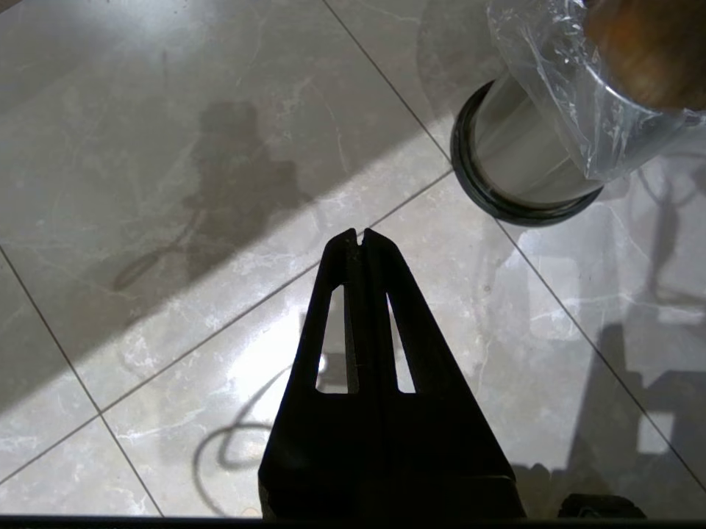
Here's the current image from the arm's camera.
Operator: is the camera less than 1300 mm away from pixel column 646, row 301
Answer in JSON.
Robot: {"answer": true}
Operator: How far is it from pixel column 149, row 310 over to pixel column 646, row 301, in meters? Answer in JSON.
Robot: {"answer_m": 0.698}
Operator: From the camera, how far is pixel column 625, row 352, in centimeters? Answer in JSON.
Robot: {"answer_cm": 68.7}
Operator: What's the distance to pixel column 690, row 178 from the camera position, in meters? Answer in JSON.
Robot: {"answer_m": 0.737}
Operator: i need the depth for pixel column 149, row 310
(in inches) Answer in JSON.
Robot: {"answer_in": 25.3}
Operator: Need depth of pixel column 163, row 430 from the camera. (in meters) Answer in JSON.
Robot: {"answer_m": 0.617}
